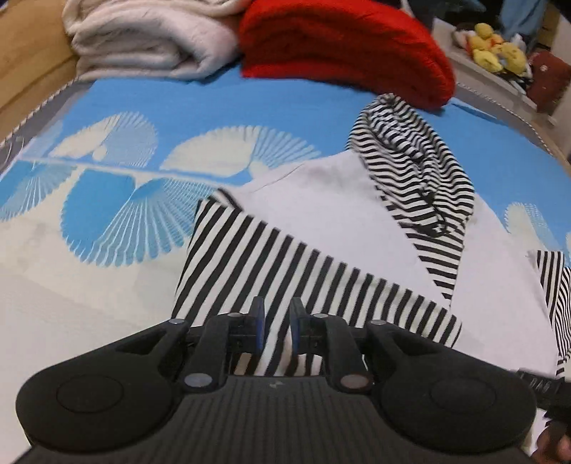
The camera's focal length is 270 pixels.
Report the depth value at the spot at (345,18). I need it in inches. Looks like 16.5 inches.
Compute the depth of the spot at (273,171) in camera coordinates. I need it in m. Looks like 0.371 meters.
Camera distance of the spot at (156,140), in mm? Estimated at 411 millimeters.
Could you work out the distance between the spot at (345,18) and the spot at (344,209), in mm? The distance is about 458 millimeters.
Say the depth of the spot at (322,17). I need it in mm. Roughly 428 millimeters from the viewpoint.
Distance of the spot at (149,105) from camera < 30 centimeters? no
